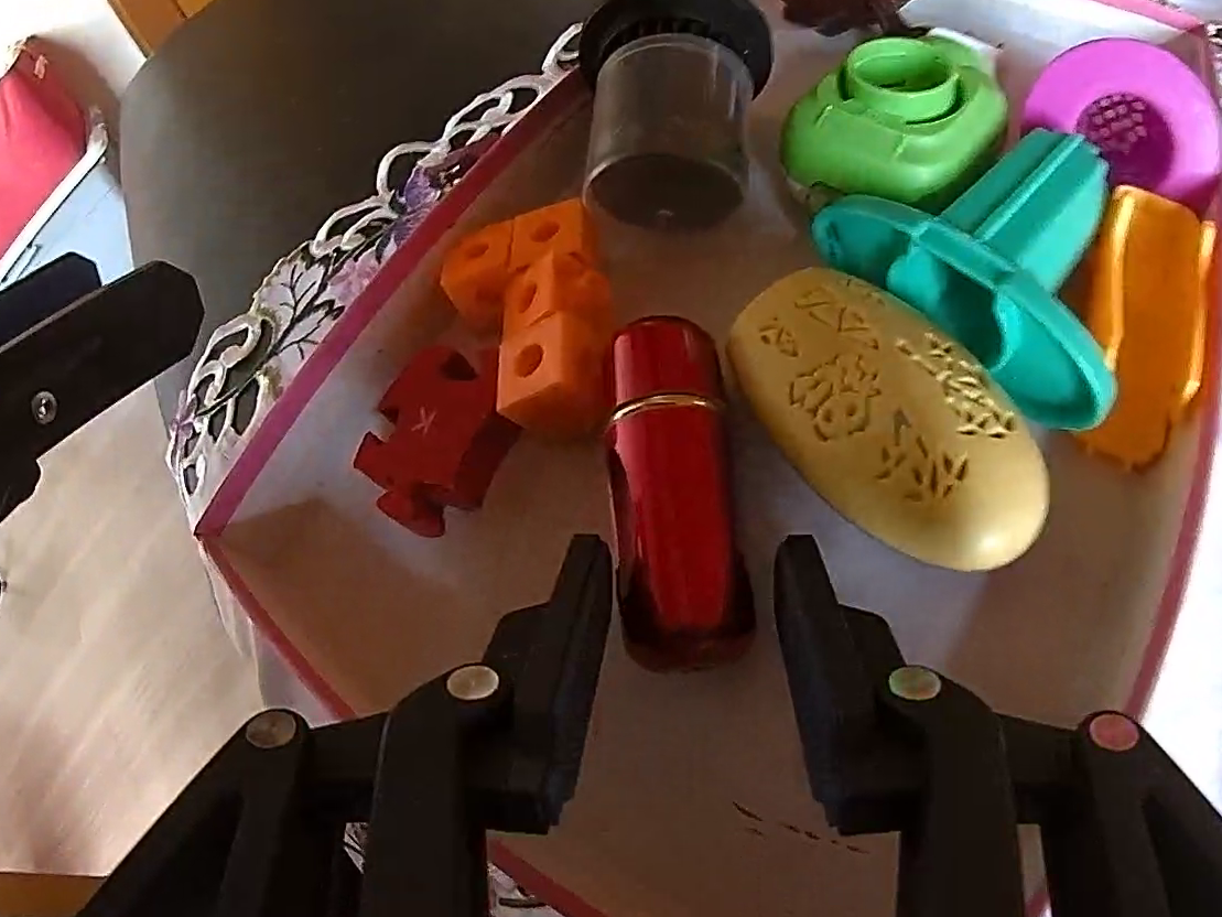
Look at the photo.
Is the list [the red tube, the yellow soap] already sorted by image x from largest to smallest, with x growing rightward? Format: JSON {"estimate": "no"}
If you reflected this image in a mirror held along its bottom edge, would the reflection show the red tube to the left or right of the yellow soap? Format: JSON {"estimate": "left"}
